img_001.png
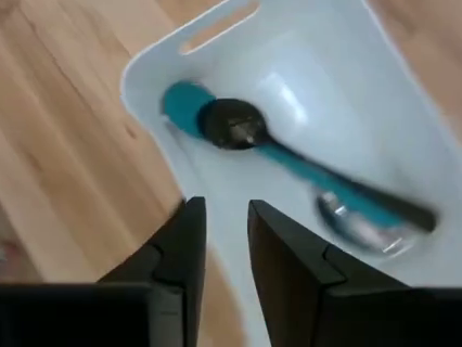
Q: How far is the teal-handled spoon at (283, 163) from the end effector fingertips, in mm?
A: 147
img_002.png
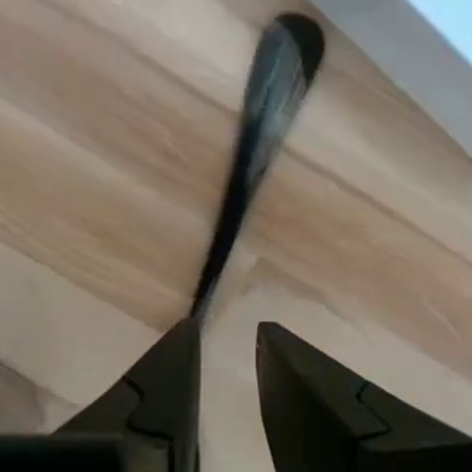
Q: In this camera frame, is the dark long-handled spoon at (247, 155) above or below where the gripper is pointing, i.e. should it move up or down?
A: up
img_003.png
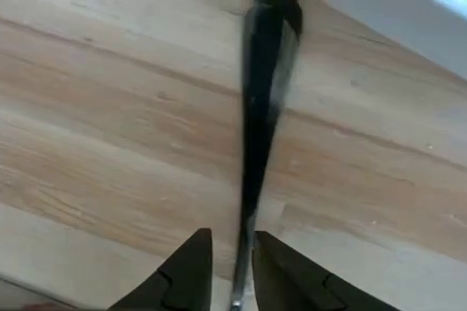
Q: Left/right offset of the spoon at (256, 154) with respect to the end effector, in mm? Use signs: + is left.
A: -10
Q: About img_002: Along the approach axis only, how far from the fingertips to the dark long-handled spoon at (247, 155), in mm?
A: 60
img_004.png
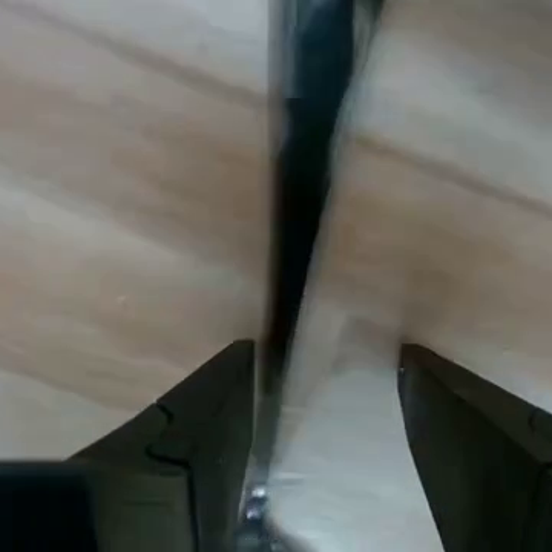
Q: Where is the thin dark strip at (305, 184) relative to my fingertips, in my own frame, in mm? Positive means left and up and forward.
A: (6, 39, 4)
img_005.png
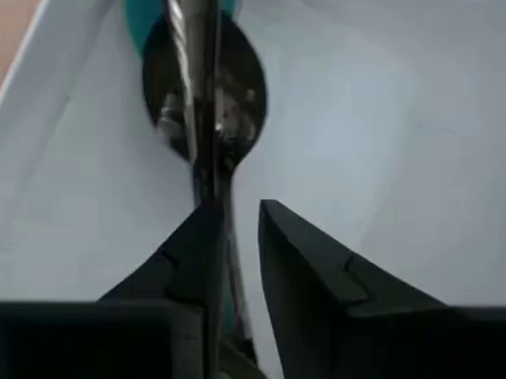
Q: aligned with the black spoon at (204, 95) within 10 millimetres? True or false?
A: false
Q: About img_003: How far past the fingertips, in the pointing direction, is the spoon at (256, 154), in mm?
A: 29
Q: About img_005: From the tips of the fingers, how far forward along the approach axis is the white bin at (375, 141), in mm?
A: 60
